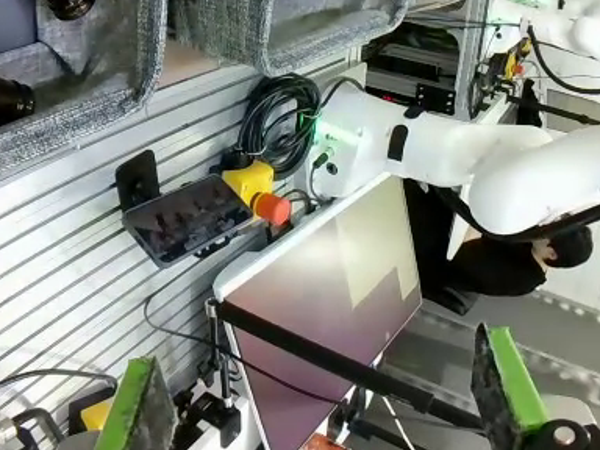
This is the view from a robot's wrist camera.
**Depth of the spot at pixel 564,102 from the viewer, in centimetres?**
About 262.9 cm

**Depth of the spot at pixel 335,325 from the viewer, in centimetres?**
About 100.9 cm

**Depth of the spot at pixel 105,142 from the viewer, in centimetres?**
About 56.9 cm

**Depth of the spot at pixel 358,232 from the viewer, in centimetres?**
About 108.2 cm

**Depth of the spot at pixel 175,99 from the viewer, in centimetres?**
About 64.3 cm

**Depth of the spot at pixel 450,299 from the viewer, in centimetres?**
About 265.9 cm

